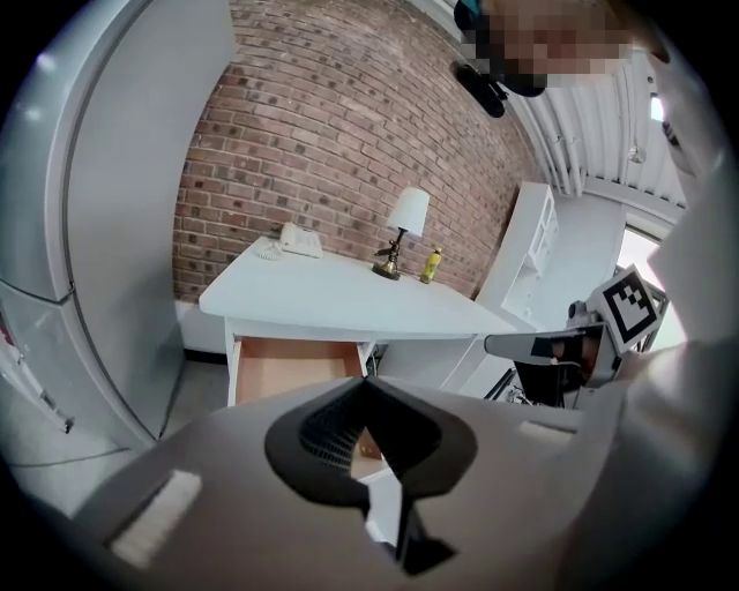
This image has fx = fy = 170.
**If I'm looking through this camera, how far away is the lamp?**
Roughly 63.6 cm.

**Any telephone in view? Yes or no?**
Yes.

**Compute the depth of the spot at (491, 254) in camera coordinates.**
Roughly 146.2 cm.

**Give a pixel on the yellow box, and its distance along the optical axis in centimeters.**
This photo doesn't show any yellow box.

**For the spot at (521, 268) and the spot at (395, 402), whose distance to the camera is larger?**
The spot at (521, 268).

**Hey, which is nearer the camera, the spot at (283, 187) or the white desk at pixel (336, 299)?**
The white desk at pixel (336, 299).

